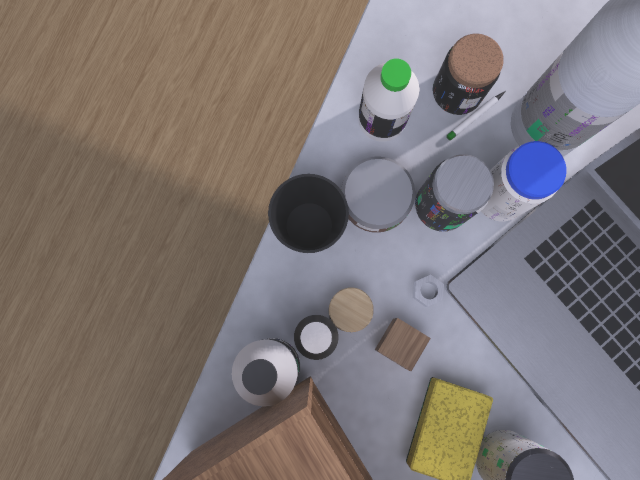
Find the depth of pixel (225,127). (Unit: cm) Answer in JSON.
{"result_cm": 150.7}

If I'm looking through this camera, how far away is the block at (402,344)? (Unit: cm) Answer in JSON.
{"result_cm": 69.8}

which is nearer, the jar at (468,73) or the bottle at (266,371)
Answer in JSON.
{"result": "bottle"}

